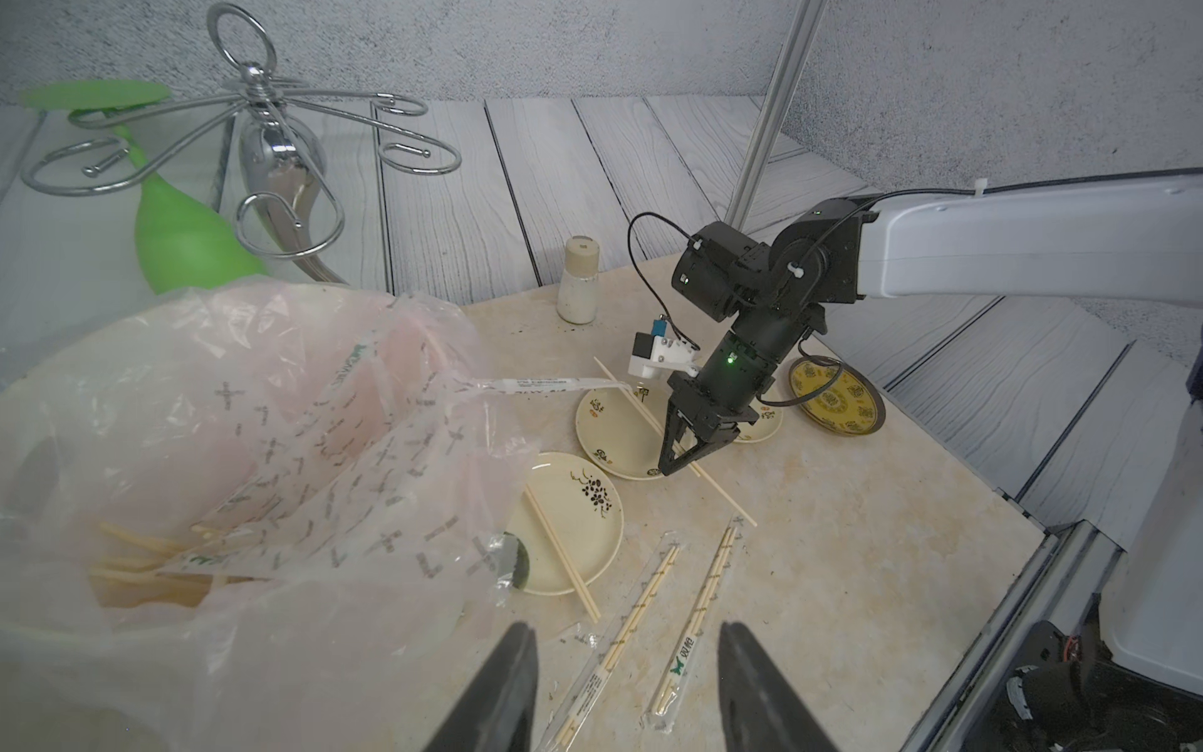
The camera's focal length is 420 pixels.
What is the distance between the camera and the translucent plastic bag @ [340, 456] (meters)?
0.260 m
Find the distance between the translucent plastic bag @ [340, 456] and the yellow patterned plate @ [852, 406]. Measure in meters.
0.644 m
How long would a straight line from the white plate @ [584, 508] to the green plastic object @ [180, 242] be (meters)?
0.395 m
